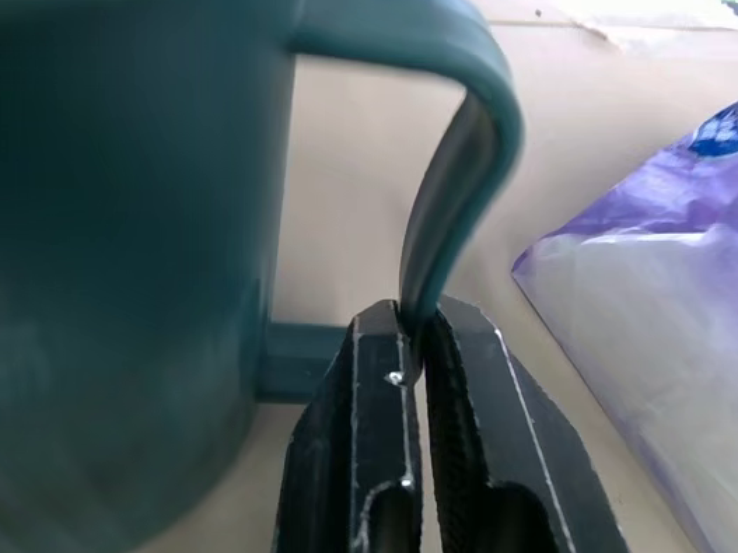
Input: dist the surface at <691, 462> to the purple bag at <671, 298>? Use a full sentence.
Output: Going straight from the surface at <691, 462> to the purple bag at <671, 298> covers 0.032 m.
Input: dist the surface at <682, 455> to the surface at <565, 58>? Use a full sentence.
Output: Going straight from the surface at <682, 455> to the surface at <565, 58> covers 0.171 m.
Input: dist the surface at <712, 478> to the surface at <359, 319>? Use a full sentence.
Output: Going straight from the surface at <712, 478> to the surface at <359, 319> covers 0.078 m.
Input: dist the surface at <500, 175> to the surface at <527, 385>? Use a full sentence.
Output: Going straight from the surface at <500, 175> to the surface at <527, 385> covers 0.026 m.
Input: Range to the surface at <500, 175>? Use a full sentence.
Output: Measured from the camera, the surface at <500, 175> is 0.068 m away.
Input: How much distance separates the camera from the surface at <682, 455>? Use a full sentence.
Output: The camera depth at the surface at <682, 455> is 0.111 m.
